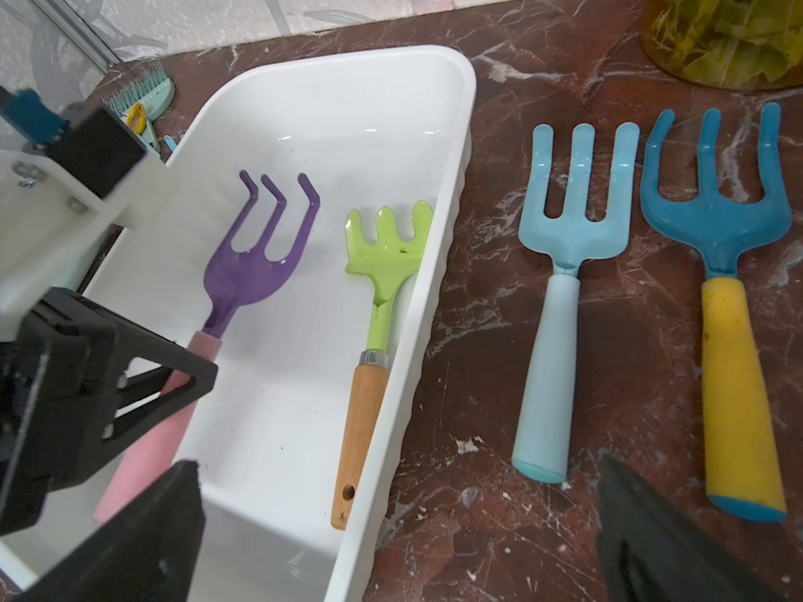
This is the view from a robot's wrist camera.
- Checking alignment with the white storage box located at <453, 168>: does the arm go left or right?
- right
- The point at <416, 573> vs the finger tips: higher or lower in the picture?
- lower
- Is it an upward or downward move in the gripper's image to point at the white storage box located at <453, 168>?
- up
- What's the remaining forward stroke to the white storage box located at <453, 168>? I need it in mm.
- approximately 164 mm
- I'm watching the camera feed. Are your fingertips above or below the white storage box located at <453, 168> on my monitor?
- below
